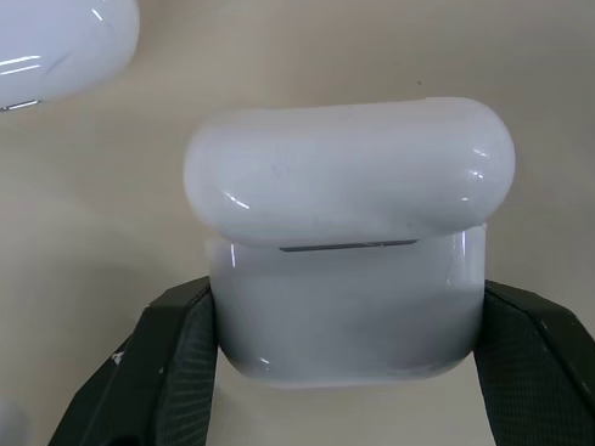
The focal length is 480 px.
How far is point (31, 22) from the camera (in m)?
0.09
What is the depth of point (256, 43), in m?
0.10
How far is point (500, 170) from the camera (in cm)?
6.8
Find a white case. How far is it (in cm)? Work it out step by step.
Pixel: (347, 254)
Edges: (345, 106), (363, 383)
Apparent size = √((363 - 345)² + (383 - 106)²) = 278 px
True size ≈ 4.8 cm
Depth = focal length × true size / apparent size = 480 × 4.8 / 278 = 8.3 cm
